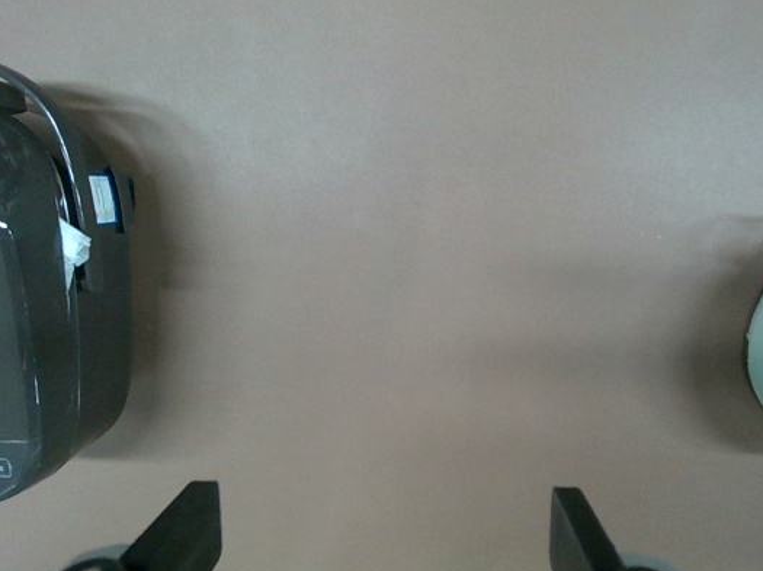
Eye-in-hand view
- What distance is the cooker @ <26, 284> from the robot's fingertips in cm?
- 41.9 cm
